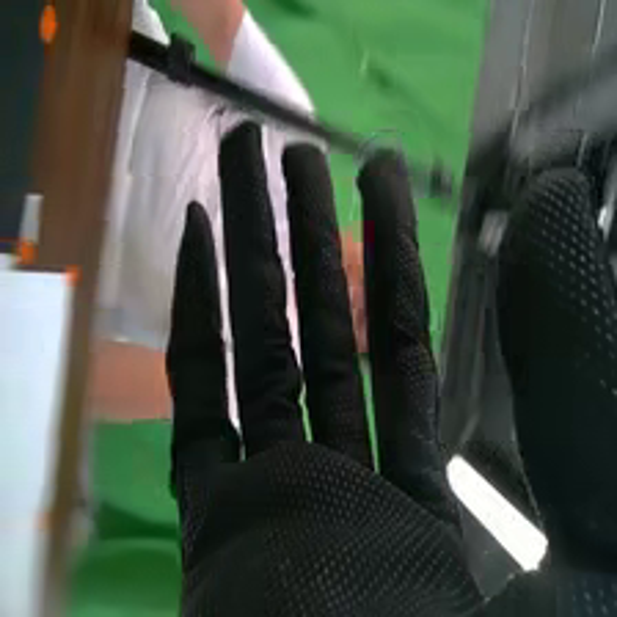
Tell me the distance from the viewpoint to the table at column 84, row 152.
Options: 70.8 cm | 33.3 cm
33.3 cm
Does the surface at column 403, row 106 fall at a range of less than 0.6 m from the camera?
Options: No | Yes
No
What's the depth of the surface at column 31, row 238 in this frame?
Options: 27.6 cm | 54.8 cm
27.6 cm
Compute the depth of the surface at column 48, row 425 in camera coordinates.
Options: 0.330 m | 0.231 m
0.330 m
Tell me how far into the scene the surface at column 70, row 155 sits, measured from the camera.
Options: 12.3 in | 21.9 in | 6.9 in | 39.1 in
12.3 in
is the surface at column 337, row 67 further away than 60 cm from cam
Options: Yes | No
Yes
